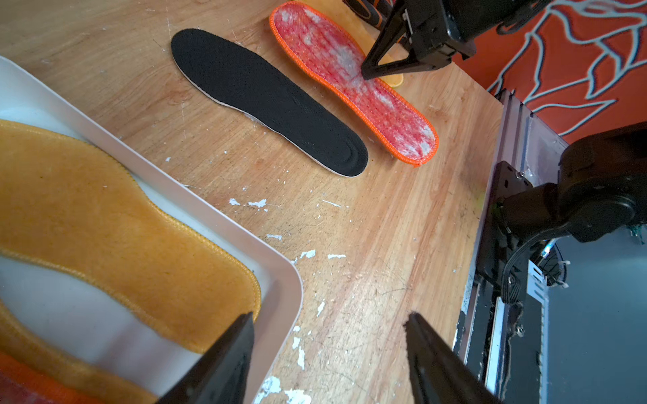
Query: Moving the center of a region of interest from the red-and-white mottled insole at pixel (x=324, y=51) over to the black felt insole at pixel (x=223, y=69), is the horizontal move to the left or right?
Result: left
Query: Swiping the black felt insole at pixel (x=223, y=69) away from the gripper: left or right, from the camera's view?
Result: left
